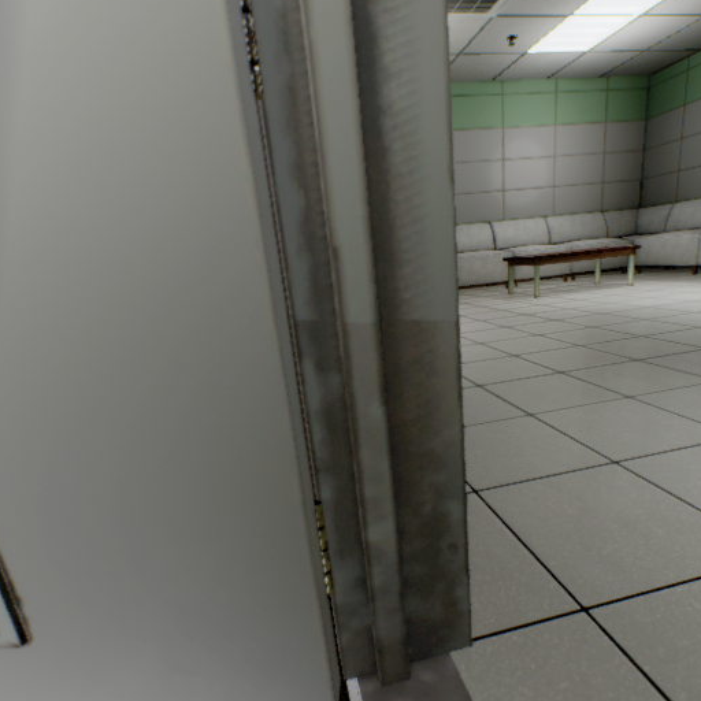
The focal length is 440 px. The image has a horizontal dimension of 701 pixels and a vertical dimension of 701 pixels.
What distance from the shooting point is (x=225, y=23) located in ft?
1.63

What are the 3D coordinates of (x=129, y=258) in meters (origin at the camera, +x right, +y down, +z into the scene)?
(-0.27, -0.11, 0.56)

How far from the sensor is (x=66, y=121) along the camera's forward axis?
53cm

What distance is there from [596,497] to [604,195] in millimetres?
8718

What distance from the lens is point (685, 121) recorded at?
7.38 metres

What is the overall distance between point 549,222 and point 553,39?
2.73 meters

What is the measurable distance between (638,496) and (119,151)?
1.44 meters

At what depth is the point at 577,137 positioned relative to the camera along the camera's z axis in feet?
26.1

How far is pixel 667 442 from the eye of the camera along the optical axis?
4.90 ft

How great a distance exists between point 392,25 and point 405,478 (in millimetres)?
629

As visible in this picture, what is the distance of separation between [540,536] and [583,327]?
116 inches

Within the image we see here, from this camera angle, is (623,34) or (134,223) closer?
(134,223)

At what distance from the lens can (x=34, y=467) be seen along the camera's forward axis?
63cm

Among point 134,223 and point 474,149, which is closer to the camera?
point 134,223

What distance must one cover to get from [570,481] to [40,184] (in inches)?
56.8

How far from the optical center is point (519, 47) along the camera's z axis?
6319 mm

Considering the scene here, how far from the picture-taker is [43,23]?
511 mm

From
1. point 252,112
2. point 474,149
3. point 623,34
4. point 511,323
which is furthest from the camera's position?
point 474,149

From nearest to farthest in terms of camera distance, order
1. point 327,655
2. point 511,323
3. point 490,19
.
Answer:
point 327,655
point 511,323
point 490,19

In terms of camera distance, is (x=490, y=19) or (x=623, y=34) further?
(x=623, y=34)

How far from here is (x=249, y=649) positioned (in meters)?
0.67

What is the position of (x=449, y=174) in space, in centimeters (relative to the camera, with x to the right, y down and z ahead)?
(14, -24, 63)

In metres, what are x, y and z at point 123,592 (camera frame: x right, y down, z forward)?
(-0.35, 0.38, 0.66)
